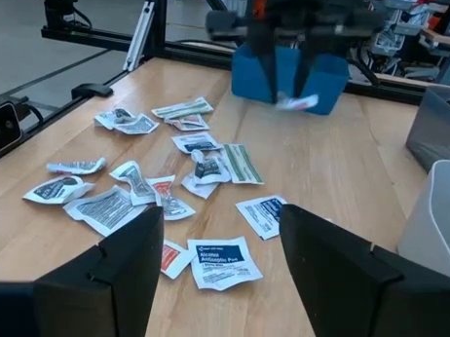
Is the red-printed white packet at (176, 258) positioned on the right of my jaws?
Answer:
no
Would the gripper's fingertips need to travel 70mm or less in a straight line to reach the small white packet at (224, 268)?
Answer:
no
